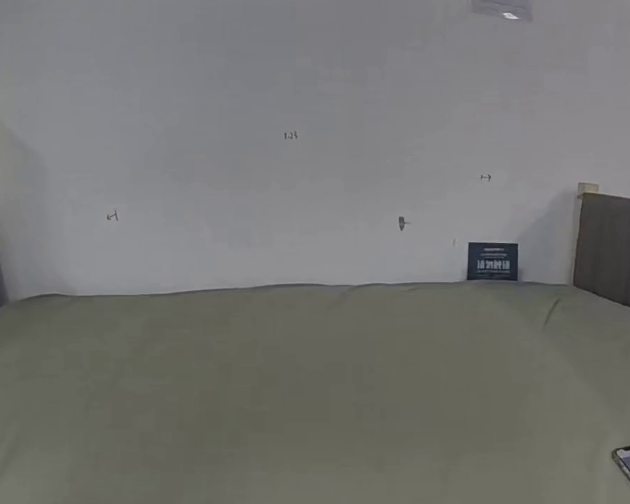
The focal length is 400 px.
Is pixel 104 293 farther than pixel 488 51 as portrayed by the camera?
Yes

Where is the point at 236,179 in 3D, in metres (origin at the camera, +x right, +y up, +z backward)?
(-0.249, 0.234, -1.268)

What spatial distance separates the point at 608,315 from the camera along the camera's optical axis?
0.776 metres

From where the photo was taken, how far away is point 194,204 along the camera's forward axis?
50.79 inches

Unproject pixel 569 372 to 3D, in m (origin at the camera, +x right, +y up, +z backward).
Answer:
(0.435, -0.190, -0.569)

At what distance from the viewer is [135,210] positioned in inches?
51.41

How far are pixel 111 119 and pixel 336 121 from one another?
76.3 cm

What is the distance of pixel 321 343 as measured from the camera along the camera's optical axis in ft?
2.557

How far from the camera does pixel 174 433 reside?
492mm

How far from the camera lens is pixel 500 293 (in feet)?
3.421

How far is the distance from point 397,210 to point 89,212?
3.508 feet

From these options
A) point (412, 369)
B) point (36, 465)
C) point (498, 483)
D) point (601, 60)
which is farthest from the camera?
point (601, 60)

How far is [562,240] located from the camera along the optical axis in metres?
1.220

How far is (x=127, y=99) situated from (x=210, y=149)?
364 mm

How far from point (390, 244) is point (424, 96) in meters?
0.489

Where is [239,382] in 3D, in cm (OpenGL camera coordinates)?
(-12.8, -21.0, -62.9)

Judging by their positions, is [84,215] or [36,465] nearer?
[36,465]

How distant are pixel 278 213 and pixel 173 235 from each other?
364 millimetres

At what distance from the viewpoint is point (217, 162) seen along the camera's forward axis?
126.4cm

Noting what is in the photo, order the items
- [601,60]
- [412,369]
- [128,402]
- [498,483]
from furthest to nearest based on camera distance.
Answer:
[601,60] > [412,369] > [128,402] > [498,483]

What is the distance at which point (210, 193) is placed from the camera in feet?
4.205

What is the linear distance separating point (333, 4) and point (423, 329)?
1.033 m

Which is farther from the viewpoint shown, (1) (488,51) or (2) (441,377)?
(1) (488,51)
